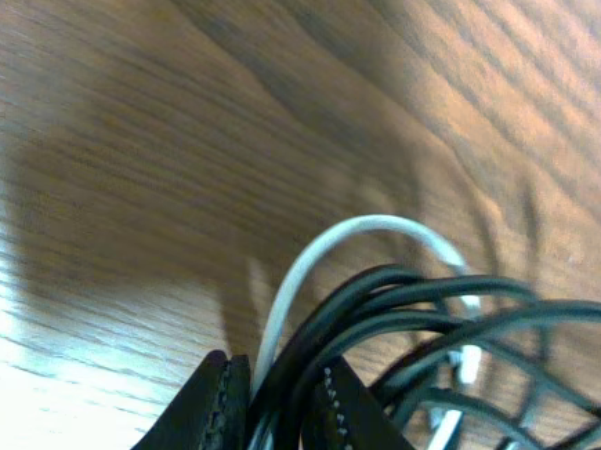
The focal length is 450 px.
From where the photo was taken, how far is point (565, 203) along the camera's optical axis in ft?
0.54

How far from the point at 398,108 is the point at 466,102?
24mm

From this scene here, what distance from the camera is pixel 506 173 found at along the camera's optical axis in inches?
5.94

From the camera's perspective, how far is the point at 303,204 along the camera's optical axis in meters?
0.12

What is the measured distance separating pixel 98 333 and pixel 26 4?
7.6 cm

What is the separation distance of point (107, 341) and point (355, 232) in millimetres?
73

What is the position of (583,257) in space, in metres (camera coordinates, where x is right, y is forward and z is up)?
(0.106, 0.174, -0.012)

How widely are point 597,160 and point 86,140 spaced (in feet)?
0.56

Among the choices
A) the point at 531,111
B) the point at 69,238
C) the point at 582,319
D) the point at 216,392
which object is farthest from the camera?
the point at 582,319

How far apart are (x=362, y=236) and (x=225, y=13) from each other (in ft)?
0.23

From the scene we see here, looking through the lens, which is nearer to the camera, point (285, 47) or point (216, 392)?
point (216, 392)

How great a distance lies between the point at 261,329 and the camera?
0.412 feet

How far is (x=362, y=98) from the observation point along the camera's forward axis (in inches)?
4.92

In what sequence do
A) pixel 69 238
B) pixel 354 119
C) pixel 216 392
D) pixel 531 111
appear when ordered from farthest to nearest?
pixel 531 111 > pixel 354 119 > pixel 69 238 > pixel 216 392

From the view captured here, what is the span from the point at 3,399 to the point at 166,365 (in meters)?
0.04

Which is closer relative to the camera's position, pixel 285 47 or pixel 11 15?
pixel 11 15

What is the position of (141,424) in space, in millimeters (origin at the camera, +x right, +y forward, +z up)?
(-42, 117, -53)

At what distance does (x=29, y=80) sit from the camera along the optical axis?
92mm

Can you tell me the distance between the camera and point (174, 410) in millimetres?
67

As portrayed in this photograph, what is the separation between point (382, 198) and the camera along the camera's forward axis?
5.25 inches

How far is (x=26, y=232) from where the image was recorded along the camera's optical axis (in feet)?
0.32

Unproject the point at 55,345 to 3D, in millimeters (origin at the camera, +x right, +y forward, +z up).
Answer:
(-59, 105, -29)

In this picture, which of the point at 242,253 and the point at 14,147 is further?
the point at 242,253
